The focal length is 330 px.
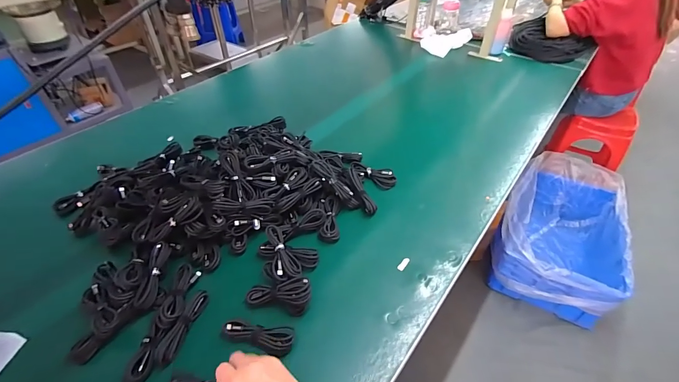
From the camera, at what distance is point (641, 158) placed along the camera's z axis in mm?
1813

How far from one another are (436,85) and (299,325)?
1.258 m

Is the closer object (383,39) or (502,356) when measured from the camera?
(502,356)

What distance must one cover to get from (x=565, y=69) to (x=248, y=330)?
1342 mm

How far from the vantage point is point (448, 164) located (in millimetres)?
1610

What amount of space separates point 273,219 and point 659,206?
83.74 inches

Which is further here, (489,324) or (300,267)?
(489,324)

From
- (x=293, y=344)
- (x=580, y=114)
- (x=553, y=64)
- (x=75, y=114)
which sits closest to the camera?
(x=293, y=344)

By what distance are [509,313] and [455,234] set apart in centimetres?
47.5

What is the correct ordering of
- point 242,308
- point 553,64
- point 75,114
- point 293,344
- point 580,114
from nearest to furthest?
point 293,344 → point 242,308 → point 553,64 → point 580,114 → point 75,114

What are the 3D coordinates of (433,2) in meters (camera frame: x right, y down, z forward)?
(0.397, -0.800, 1.413)

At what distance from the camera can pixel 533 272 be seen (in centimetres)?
122.9

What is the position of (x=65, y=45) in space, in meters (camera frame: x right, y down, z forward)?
(-1.570, -0.837, 1.912)

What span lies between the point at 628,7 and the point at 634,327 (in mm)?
1174

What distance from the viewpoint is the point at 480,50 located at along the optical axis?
4.217 feet

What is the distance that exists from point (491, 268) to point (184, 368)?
4.151ft

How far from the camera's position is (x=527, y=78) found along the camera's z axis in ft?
4.214

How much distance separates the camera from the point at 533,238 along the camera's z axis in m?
1.574

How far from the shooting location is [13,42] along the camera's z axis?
1657 mm

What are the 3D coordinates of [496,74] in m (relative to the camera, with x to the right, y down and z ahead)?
(0.619, -0.461, 1.316)

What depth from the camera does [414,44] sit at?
4.638ft

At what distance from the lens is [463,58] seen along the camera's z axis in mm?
1336

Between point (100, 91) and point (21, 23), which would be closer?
point (21, 23)
